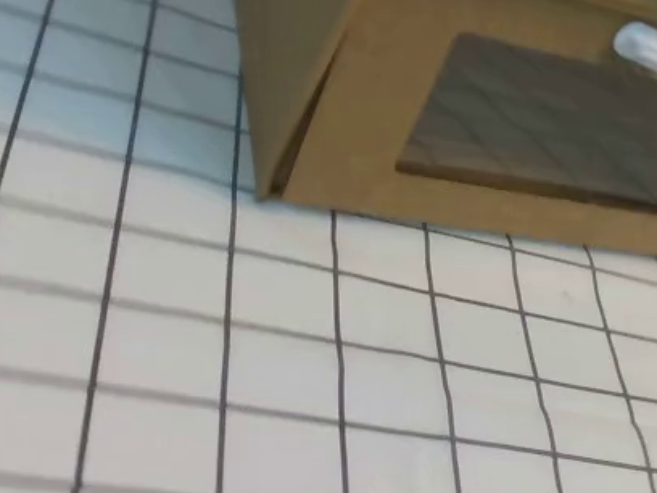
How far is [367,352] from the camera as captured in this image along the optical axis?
40.0 centimetres

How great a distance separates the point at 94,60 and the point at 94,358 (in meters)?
0.16

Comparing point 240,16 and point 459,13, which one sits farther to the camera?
point 240,16

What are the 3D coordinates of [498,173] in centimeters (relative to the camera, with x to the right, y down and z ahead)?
(7.8, -3.4, 44.3)

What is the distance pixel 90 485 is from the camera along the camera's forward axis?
326 millimetres

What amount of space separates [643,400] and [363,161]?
0.550 ft

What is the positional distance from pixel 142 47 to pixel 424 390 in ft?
0.70

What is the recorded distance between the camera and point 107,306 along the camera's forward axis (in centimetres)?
37.2

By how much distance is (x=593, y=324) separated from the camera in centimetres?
45.8

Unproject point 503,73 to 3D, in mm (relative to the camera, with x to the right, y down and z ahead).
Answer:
(70, -70, 390)

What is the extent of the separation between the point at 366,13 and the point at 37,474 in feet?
0.63

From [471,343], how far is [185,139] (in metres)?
0.16

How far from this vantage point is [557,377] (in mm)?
427

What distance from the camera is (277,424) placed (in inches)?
14.33

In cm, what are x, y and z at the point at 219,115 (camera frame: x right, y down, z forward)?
(-5.0, -6.1, 46.1)

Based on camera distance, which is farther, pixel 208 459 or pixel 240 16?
pixel 240 16

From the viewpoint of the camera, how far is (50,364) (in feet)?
1.15

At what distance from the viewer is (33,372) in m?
0.34

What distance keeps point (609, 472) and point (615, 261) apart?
13.1 cm

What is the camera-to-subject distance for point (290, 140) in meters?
0.41
